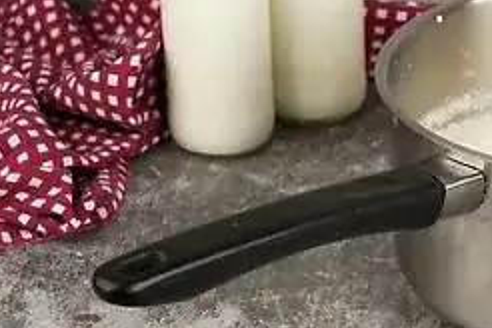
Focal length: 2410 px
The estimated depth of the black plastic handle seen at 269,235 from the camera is 86 cm.
